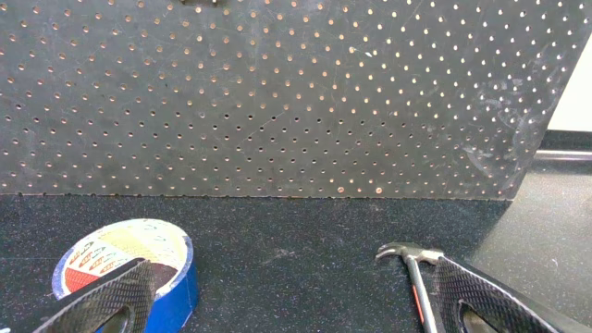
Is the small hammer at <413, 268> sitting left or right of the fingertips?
right
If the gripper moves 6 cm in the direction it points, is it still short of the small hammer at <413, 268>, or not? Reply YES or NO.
YES
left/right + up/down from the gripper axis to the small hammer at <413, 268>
11.1 cm right and 14.6 cm down
